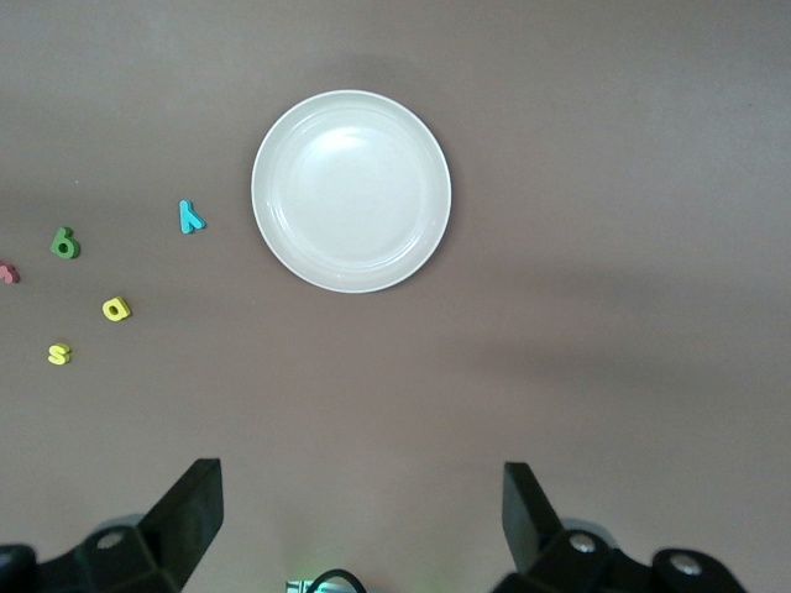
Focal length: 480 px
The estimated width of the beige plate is 199 mm.
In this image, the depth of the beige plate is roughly 493 mm.
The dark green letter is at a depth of 520 mm.
